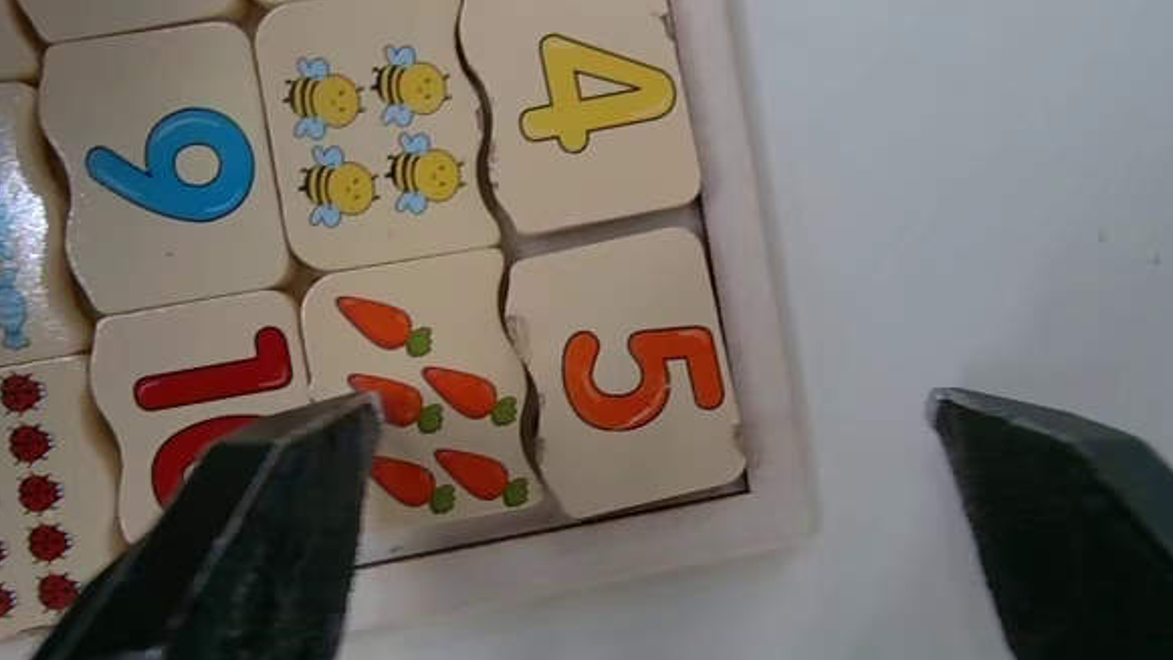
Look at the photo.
<question>Would you mind estimating how wide the tile at pixel (x=158, y=138) is? Answer in millimetres. Number only.</question>
<answer>25</answer>
